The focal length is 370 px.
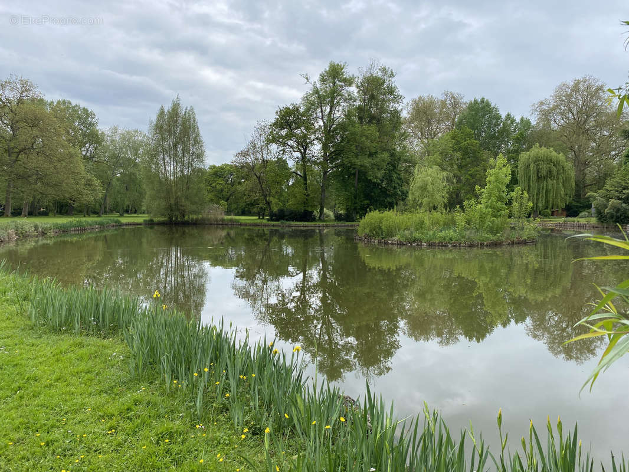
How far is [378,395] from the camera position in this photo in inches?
141

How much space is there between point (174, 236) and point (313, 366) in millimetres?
19766

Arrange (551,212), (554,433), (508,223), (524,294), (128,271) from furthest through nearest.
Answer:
(551,212)
(508,223)
(128,271)
(524,294)
(554,433)

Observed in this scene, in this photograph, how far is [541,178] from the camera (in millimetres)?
30516

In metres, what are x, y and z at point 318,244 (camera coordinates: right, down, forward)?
(0.19, 0.42, 18.30)

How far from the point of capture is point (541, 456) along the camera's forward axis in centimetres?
168

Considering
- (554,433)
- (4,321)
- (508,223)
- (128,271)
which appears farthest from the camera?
(508,223)

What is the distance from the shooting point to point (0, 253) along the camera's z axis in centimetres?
1272

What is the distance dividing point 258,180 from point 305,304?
2875cm

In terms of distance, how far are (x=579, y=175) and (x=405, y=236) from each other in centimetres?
2897

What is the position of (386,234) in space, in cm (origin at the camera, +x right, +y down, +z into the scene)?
(364, -7, 1864)

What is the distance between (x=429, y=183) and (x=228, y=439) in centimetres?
1778

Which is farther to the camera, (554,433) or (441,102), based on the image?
(441,102)

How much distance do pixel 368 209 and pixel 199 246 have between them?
20359 mm

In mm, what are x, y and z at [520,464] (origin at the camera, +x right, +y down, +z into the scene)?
(945, 1045, 1693)

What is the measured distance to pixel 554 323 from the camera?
5859mm

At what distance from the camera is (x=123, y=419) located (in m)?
2.86

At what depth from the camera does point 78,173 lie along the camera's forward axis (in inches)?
1058

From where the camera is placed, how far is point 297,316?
6.39 m

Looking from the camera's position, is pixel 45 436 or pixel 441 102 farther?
pixel 441 102

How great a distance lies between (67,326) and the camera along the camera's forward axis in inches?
180

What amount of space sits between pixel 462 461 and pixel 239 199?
45509 millimetres

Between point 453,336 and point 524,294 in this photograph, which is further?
point 524,294
